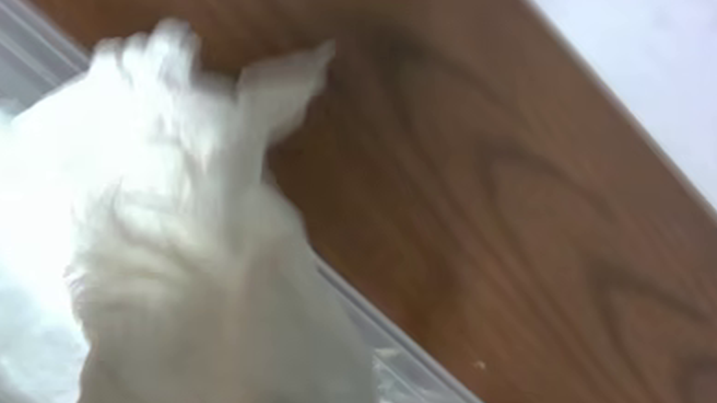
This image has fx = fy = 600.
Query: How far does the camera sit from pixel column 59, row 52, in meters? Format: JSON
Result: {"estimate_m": 0.273}
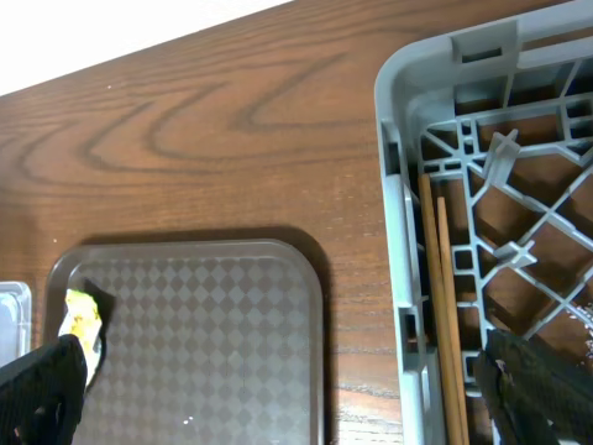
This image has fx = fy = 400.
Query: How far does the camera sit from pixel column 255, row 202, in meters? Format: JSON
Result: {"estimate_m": 0.348}
